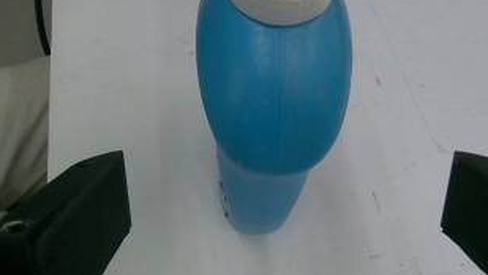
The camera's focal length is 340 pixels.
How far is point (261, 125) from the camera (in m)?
0.103
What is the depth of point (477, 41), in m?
0.319
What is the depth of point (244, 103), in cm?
10.2
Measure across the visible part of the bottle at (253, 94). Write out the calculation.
Real span ≈ 4.7 cm
Endpoints: (201, 94), (348, 94)
Span in the image = 348 - 201 = 147 px
